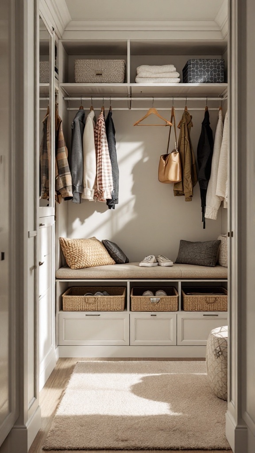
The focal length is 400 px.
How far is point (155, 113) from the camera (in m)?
3.622
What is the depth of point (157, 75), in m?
3.492
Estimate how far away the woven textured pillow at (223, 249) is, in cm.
357.2
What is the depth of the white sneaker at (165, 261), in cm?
354.9
